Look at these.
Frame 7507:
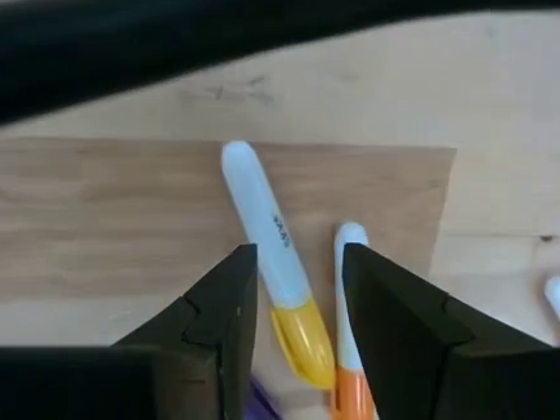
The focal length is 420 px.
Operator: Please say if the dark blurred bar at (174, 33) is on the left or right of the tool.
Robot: The dark blurred bar at (174, 33) lies to the gripper's left.
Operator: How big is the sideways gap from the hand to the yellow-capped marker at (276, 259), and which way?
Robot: Taken left-right from the claw, the yellow-capped marker at (276, 259) is located 0.3 inches to the left.
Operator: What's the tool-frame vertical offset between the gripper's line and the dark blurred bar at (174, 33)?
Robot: In the gripper's frame, the dark blurred bar at (174, 33) sits relative to its pointing line, up or down, at 2.2 inches up.
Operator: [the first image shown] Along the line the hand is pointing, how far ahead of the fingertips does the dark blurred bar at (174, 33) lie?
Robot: The fingertips would draw level with the dark blurred bar at (174, 33) after a forward move of 0.5 inches.
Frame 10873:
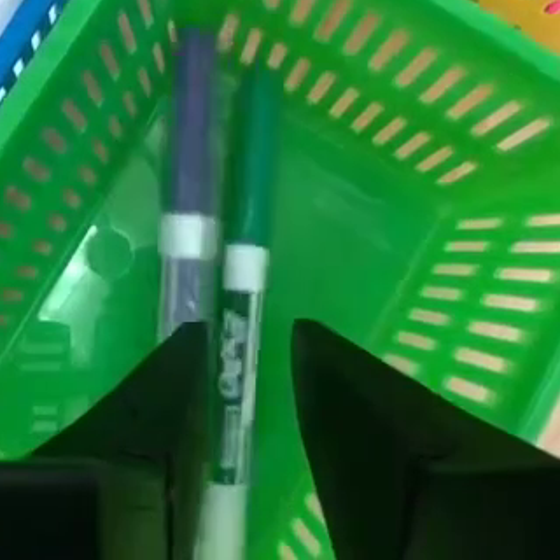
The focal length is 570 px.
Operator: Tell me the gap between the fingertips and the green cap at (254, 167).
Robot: Straight-line range from the fingertips to the green cap at (254, 167): 2.2 inches.
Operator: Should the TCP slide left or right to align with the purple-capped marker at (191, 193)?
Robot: From the hand's current position, the purple-capped marker at (191, 193) is to the left.
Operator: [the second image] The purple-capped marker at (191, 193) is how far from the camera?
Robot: From the lens, the purple-capped marker at (191, 193) is about 5.7 inches away.
